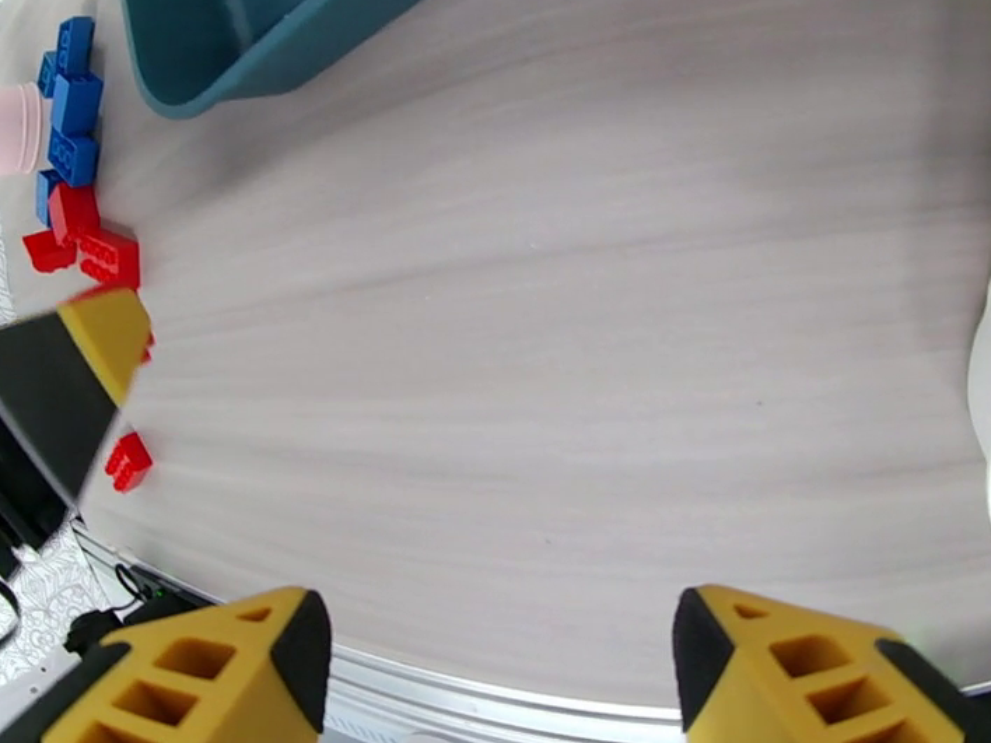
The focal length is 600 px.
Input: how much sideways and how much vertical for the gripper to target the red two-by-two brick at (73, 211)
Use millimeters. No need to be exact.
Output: left 317 millimeters, up 10 millimeters
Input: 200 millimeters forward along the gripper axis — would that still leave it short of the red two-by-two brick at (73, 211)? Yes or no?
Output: yes
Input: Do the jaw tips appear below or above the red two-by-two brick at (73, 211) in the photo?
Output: below
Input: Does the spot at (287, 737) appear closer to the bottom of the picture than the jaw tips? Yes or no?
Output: yes
